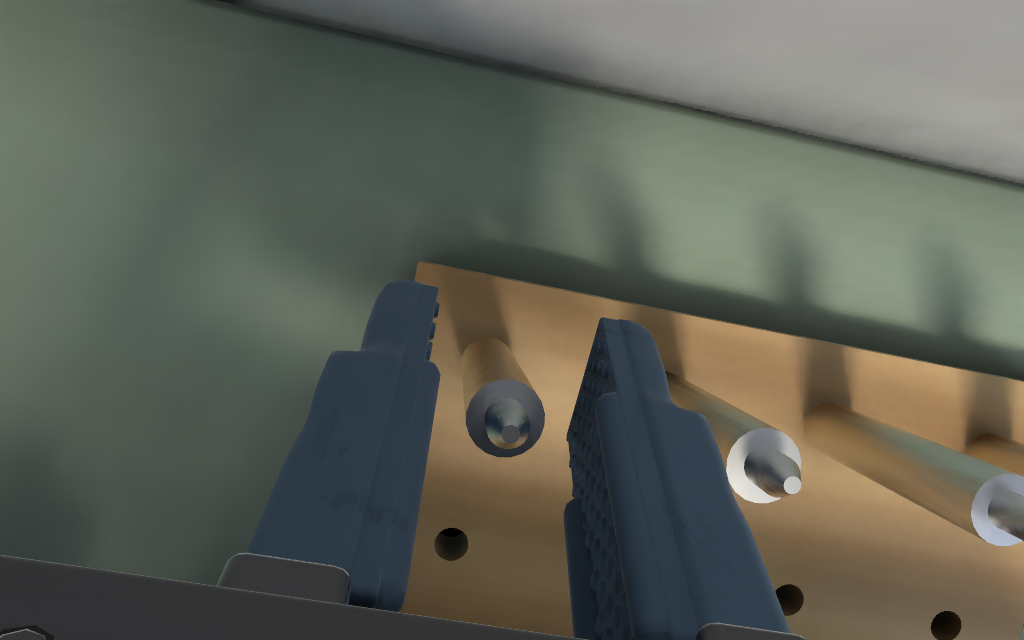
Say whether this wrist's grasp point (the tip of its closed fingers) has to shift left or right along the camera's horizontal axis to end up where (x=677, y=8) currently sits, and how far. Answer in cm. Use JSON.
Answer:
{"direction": "right", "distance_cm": 3.4}

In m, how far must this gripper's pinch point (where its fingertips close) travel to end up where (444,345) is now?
0.055

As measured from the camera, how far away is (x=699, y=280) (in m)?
0.228

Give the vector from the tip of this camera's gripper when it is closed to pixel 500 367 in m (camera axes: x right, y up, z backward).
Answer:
(-0.001, -0.001, 0.002)

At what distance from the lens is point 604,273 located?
22.5 cm

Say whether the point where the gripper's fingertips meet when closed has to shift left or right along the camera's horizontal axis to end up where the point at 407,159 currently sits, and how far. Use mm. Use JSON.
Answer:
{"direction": "left", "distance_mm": 28}

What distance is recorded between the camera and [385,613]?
6.5 cm

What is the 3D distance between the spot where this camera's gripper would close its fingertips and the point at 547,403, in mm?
58

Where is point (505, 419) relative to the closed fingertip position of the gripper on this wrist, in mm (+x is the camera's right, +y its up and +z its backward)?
(0, -8, 27)

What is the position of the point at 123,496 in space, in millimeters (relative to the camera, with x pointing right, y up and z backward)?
(-110, -50, -220)

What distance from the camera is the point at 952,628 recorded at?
227 millimetres

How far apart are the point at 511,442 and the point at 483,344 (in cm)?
6.8

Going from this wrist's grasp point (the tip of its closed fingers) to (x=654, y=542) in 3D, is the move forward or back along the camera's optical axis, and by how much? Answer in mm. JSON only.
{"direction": "back", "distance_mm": 59}

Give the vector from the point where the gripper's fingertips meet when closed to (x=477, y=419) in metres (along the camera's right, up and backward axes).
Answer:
(-0.005, -0.009, 0.016)

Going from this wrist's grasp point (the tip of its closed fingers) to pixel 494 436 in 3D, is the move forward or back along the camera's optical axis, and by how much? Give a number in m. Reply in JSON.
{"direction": "back", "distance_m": 0.025}

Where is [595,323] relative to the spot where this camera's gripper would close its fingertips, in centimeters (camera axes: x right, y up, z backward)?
(2.3, 0.7, -5.5)

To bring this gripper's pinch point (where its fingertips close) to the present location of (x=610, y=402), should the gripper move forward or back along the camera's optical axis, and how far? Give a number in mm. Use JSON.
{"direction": "back", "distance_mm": 31}

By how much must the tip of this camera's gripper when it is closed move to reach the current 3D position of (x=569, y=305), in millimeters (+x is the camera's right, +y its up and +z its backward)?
(16, 12, -54)
